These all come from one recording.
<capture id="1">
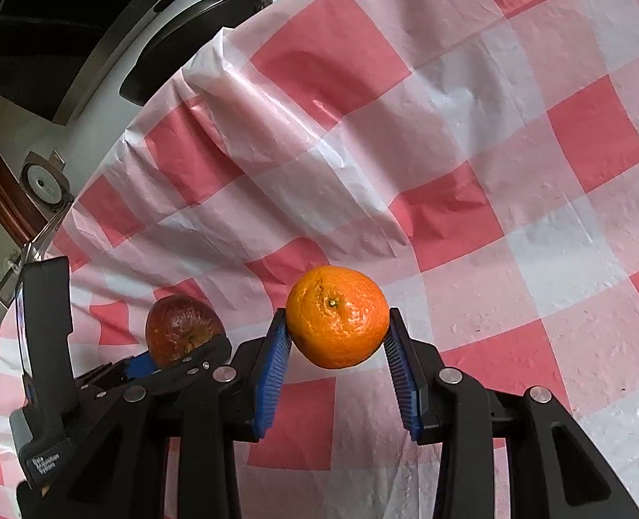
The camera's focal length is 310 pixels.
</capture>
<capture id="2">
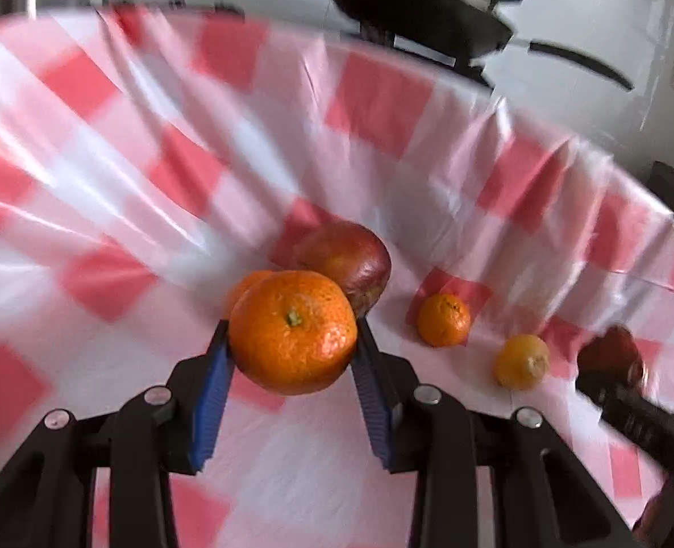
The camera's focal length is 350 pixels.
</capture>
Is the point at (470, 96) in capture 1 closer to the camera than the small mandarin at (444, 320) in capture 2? yep
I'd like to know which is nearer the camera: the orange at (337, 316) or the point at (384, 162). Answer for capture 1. the orange at (337, 316)
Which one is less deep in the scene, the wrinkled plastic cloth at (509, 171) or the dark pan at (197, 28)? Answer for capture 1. the wrinkled plastic cloth
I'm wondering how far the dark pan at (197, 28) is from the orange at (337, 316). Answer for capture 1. 412 millimeters
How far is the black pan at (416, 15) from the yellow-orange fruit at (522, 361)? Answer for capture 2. 408 millimeters
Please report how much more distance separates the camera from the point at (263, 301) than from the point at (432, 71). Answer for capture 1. 119 millimeters
